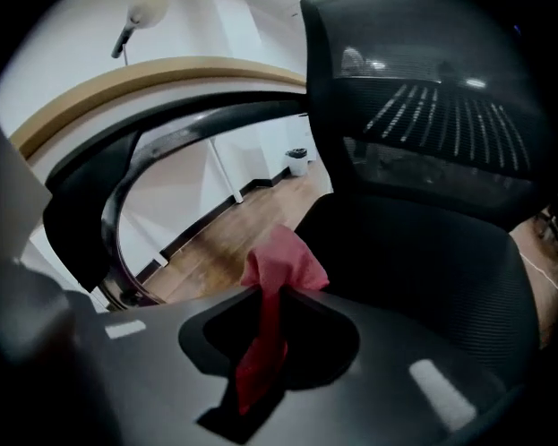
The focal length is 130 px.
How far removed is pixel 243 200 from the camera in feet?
4.596

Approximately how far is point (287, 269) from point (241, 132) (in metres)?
1.446

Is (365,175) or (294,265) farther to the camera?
(365,175)

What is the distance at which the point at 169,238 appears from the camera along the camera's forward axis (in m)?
0.929

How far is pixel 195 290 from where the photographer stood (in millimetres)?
676

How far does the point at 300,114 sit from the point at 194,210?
117.4 cm

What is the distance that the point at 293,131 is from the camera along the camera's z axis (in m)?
1.533

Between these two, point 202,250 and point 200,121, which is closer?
point 200,121

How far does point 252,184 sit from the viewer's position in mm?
1549

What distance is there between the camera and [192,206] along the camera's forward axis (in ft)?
3.400

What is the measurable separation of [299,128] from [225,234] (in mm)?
1656

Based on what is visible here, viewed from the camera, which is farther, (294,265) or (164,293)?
(164,293)

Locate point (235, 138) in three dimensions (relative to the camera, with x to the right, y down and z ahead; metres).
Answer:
(-0.428, -0.831, 1.156)

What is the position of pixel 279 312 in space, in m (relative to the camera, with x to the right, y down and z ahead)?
(0.001, 0.073, 0.100)

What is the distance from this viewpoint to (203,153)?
98.4cm

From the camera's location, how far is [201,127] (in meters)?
0.086

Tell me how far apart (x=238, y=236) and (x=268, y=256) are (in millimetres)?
905

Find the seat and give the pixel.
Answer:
(421,253)
